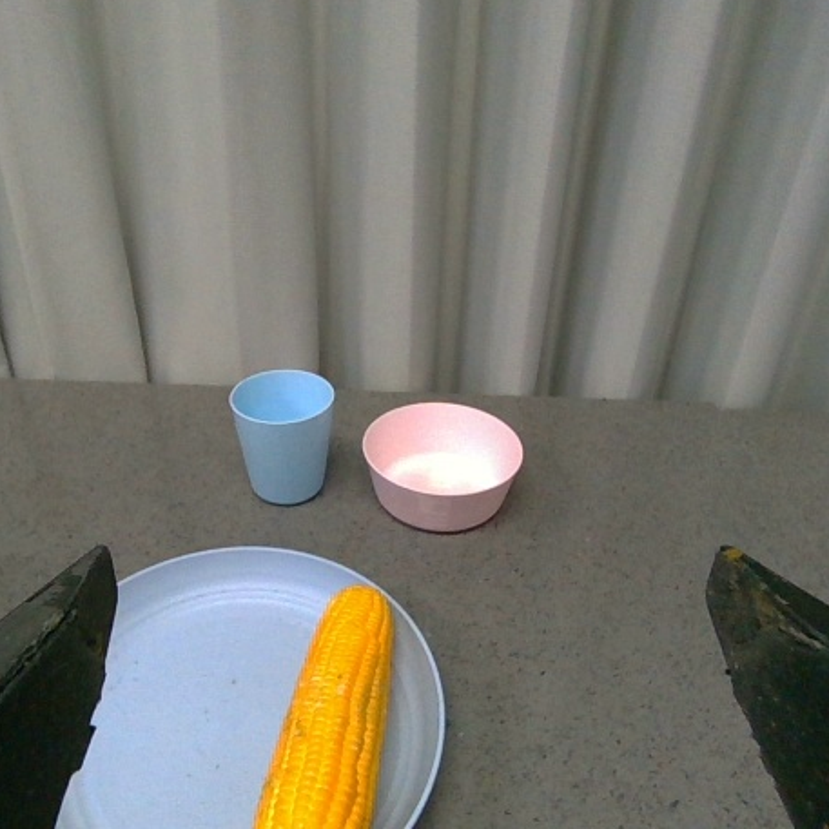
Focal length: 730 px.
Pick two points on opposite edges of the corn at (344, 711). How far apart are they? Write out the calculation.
Real size ≈ 4.6 cm
Edge pixels: (290, 704), (385, 717)
Apparent size = √((385 - 290)² + (717 - 704)²) = 96 px
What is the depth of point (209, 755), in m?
0.371
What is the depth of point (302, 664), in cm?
41.9
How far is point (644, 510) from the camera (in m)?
0.545
